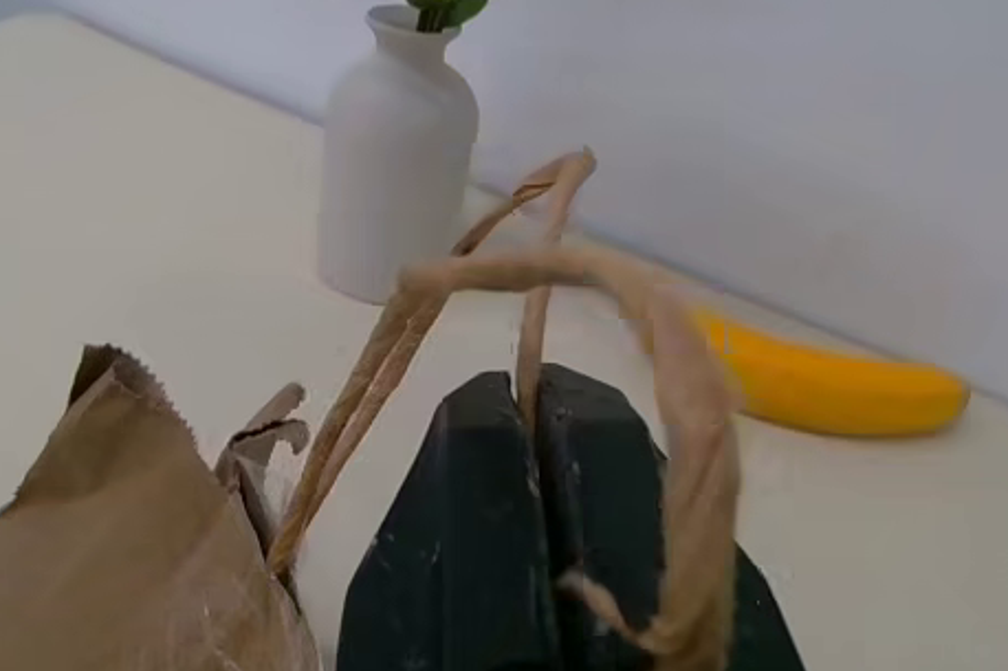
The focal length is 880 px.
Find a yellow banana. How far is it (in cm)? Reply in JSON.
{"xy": [830, 386], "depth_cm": 42.0}
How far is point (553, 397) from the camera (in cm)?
8.1
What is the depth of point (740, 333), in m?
0.433
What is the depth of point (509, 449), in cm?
7.5
